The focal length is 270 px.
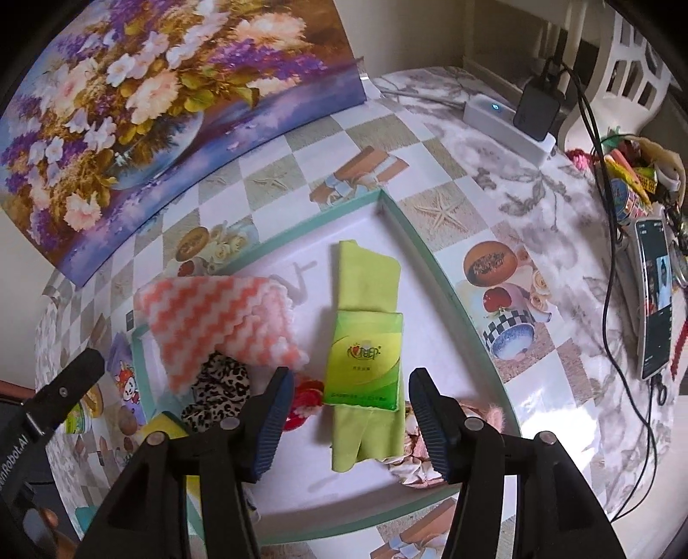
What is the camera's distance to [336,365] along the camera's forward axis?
0.17 metres

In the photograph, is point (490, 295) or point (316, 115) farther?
point (316, 115)

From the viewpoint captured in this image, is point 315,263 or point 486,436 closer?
point 486,436

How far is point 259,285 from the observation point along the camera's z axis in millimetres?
192

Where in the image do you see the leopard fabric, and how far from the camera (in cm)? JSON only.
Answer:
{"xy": [222, 383], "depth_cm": 18.3}

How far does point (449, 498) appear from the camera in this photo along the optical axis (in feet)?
0.51

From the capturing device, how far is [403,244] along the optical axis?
21.2 cm

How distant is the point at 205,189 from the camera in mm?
282

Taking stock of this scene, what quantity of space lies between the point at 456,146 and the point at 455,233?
0.12m

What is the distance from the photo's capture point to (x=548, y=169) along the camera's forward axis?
215 mm

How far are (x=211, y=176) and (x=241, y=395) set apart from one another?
0.28 meters

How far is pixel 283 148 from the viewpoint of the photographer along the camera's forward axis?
27.4cm

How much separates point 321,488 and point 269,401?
5.52 inches

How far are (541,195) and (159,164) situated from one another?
45.9 centimetres

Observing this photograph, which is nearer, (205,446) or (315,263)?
(205,446)

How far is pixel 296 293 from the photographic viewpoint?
0.720 ft

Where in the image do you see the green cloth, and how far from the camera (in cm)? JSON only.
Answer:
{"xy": [366, 275], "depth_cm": 20.3}

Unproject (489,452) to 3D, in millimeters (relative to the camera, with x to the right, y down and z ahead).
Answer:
(41, 44, 60)

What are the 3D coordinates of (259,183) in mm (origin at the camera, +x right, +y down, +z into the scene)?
(-100, -134, 264)

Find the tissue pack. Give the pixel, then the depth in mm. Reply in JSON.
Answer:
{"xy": [366, 359], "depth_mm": 161}
